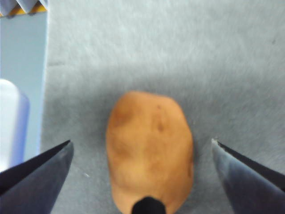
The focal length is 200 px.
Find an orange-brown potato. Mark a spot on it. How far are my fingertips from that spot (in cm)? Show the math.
Where the fingertips would meet: pixel (146, 144), depth ≈ 13.4 cm
Orange-brown potato: pixel (147, 129), depth ≈ 11.9 cm
Forward = object depth - fingertip depth = 11.9 - 13.4 = -1.5 cm
Right of the fingertips ≈ 0.1 cm
Down from the fingertips ≈ -1.2 cm
Distance = √(forward² + right² + down²) = √((-1.5)² + 0.1² + (-1.2)²) = 1.9 cm
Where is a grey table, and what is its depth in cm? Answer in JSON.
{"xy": [178, 44], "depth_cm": 22.1}
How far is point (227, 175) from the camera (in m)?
0.11
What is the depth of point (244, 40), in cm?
21.8
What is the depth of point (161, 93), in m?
0.20
